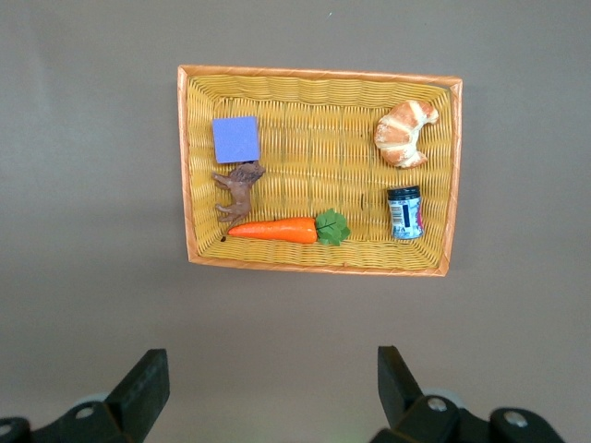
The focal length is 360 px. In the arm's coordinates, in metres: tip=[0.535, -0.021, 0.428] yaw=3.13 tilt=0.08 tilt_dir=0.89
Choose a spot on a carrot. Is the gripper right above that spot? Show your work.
Carrot: pixel (296, 230)
Going straight down, the gripper lands at: (300, 214)
Gap right in the picture ≈ -0.005 m
Gap up in the picture ≈ -0.020 m
Picture right, in the arm's axes = (cos(yaw), sin(yaw)) = (cos(3.13), sin(3.13)) = (-1.000, 0.012)
Picture up, in the arm's axes = (-sin(yaw), cos(yaw)) = (-0.012, -1.000)
Move = gap right × picture right + gap up × picture up = -0.005 × (-1.000, 0.012) + (-0.020) × (-0.012, -1.000) = (0.005, 0.020) m
New position = tip + move = (0.535, -0.021) + (0.005, 0.020) = (0.540, -0.001) m
Distance to move = √(0.005² + 0.020²) = 0.021 m
Lined up (within 0.02 m)? 0.021 ≥ 0.02, so no
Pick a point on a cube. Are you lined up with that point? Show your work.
Cube: pixel (236, 133)
Going straight down, the gripper lands at: (300, 214)
Gap right in the picture ≈ -0.085 m
Gap up in the picture ≈ 0.124 m
Picture right, in the arm's axes = (cos(yaw), sin(yaw)) = (cos(3.13), sin(3.13)) = (-1.000, 0.012)
Picture up, in the arm's axes = (-sin(yaw), cos(yaw)) = (-0.012, -1.000)
Move = gap right × picture right + gap up × picture up = -0.085 × (-1.000, 0.012) + 0.124 × (-0.012, -1.000) = (0.084, -0.125) m
New position = tip + move = (0.535, -0.021) + (0.084, -0.125) = (0.619, -0.146) m
Distance to move = √(0.084² + (-0.125)²) = 0.151 m
Lined up (within 0.02 m)? 0.151 ≥ 0.02, so no
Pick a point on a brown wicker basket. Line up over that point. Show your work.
Brown wicker basket: pixel (317, 115)
Going straight down, the gripper lands at: (300, 214)
Gap right in the picture ≈ 0.027 m
Gap up in the picture ≈ 0.153 m
Picture right, in the arm's axes = (cos(yaw), sin(yaw)) = (cos(3.13), sin(3.13)) = (-1.000, 0.012)
Picture up, in the arm's axes = (-sin(yaw), cos(yaw)) = (-0.012, -1.000)
Move = gap right × picture right + gap up × picture up = 0.027 × (-1.000, 0.012) + 0.153 × (-0.012, -1.000) = (-0.029, -0.153) m
New position = tip + move = (0.535, -0.021) + (-0.029, -0.153) = (0.506, -0.174) m
Distance to move = √((-0.029)² + (-0.153)²) = 0.156 m
Lined up already (within 0.02 m)? 0.156 ≥ 0.02, so no
